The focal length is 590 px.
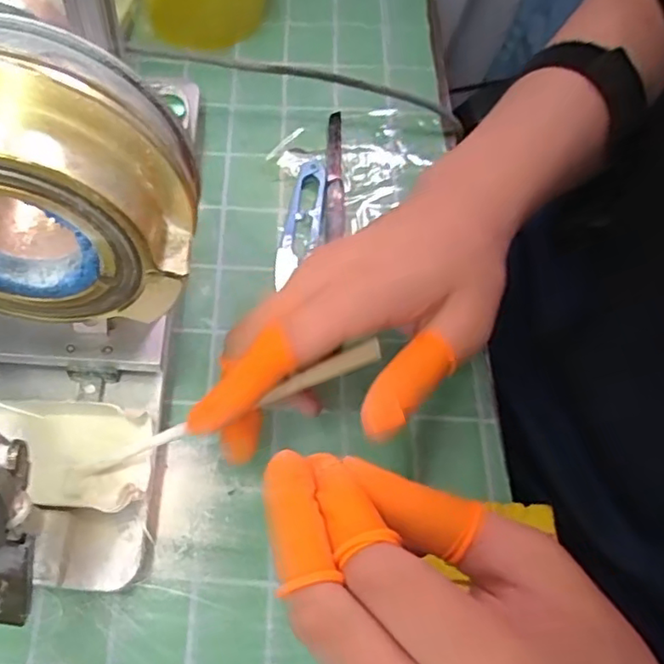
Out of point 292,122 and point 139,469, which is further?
point 292,122

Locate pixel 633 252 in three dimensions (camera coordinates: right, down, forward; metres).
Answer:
(0.170, -0.045, 0.395)

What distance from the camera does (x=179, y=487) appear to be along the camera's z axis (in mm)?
303

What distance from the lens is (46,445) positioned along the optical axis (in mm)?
277

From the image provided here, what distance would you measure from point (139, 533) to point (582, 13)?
390 millimetres

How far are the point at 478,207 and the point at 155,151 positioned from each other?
0.548 ft

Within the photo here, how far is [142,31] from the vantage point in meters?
0.470

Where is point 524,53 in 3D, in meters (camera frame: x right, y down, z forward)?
(0.183, -0.281, 0.677)

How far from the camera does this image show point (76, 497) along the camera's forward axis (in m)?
0.270

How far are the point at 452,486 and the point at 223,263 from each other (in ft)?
0.632

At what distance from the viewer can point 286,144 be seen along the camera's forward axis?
431 mm

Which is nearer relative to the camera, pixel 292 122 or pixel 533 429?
pixel 533 429

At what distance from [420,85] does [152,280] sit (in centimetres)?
34.7

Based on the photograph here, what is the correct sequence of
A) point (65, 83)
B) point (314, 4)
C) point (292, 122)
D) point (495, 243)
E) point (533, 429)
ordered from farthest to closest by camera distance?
point (314, 4) > point (292, 122) > point (533, 429) > point (495, 243) > point (65, 83)

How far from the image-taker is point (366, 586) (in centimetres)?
17.2

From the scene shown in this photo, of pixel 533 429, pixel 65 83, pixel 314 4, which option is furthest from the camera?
pixel 314 4

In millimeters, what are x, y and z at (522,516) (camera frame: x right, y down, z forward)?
(88, 91, 304)

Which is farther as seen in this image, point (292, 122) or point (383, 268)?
point (292, 122)

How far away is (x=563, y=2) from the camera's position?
2.036 feet

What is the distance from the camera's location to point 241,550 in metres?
0.293

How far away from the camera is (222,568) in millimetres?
286

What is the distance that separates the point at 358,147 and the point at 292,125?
5.1 cm

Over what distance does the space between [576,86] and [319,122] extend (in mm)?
169
